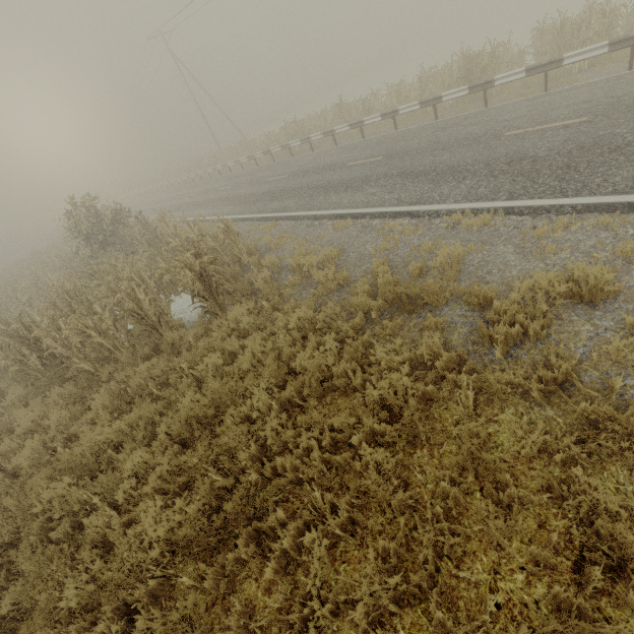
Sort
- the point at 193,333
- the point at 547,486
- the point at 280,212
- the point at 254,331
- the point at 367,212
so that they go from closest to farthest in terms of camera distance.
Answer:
the point at 547,486 → the point at 254,331 → the point at 193,333 → the point at 367,212 → the point at 280,212

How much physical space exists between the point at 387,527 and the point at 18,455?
23.6 ft

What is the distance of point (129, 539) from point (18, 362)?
7.68m

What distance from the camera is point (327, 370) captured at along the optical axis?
517cm

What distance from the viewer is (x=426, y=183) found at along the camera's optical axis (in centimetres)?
856

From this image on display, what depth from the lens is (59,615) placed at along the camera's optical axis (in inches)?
146

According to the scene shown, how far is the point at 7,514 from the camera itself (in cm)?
501

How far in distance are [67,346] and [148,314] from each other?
107 inches

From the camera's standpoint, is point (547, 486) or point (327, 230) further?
point (327, 230)

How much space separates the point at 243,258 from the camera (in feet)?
32.5

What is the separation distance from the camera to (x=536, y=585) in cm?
261

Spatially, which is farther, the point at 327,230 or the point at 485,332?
the point at 327,230

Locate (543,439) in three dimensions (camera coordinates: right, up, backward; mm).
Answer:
(2107, -1139, -3056)

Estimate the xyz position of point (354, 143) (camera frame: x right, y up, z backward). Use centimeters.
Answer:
(182, 854, -1599)

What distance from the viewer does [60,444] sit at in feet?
19.1

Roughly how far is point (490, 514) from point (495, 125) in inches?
420

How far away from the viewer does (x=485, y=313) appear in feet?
15.4

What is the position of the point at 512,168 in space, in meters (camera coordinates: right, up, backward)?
(4.34, 3.31, -7.25)

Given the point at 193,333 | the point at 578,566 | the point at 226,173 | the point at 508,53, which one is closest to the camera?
the point at 578,566

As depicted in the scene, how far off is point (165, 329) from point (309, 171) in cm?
1024

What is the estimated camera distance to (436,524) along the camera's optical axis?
2940 millimetres

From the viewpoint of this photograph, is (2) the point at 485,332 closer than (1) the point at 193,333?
Yes
